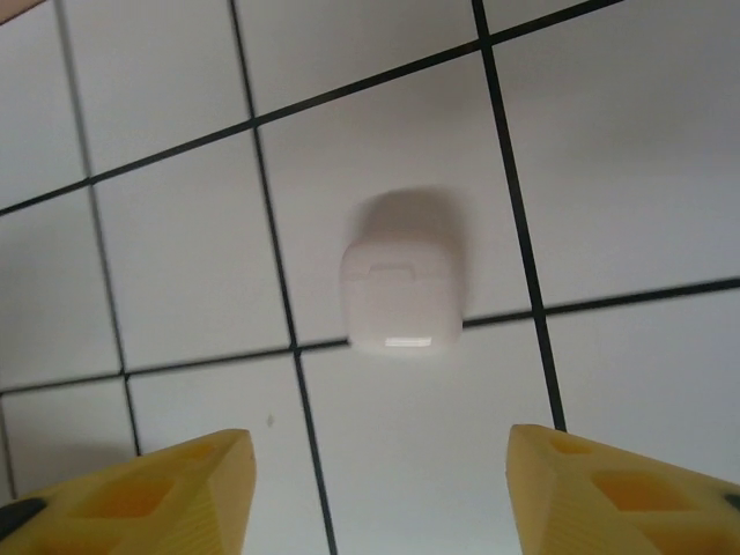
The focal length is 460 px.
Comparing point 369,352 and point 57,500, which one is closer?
point 57,500

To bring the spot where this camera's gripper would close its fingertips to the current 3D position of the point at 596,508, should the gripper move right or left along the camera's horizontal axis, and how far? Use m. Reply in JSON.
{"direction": "right", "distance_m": 0.028}

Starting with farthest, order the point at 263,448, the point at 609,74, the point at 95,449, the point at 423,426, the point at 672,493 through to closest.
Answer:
the point at 95,449
the point at 263,448
the point at 423,426
the point at 609,74
the point at 672,493

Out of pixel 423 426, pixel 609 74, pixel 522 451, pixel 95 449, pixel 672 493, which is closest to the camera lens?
pixel 672 493

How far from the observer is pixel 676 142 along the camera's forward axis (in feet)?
0.482

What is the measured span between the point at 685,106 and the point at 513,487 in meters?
0.134

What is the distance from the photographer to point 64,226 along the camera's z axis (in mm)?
238

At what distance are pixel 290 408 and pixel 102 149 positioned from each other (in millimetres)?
160

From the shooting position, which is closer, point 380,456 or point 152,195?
point 380,456

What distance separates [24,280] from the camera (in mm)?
250

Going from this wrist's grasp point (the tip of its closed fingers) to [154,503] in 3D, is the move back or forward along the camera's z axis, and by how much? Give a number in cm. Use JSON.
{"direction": "back", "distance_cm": 2.7}

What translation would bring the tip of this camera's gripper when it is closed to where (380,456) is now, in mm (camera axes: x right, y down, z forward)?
(3, 36, 92)

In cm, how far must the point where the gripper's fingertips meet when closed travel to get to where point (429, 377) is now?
8.7

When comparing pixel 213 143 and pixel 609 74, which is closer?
pixel 609 74

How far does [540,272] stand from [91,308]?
218 millimetres

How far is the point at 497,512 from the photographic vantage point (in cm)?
17.1

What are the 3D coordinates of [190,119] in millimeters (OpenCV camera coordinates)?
(-83, -75, 209)

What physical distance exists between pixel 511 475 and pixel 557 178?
0.109 metres

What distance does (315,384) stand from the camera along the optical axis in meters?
0.194

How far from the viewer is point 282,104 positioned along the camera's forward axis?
193 millimetres

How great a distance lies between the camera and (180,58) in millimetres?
209

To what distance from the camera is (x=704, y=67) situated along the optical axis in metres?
0.144

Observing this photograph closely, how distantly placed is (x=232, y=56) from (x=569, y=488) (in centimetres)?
20.7

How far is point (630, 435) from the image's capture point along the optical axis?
6.11 inches

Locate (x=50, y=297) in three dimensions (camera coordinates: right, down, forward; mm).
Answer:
(-172, 8, 244)

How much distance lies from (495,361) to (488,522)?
2.44 inches

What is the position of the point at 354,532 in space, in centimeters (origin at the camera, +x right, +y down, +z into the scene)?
(-0.6, 10.5, 19.1)
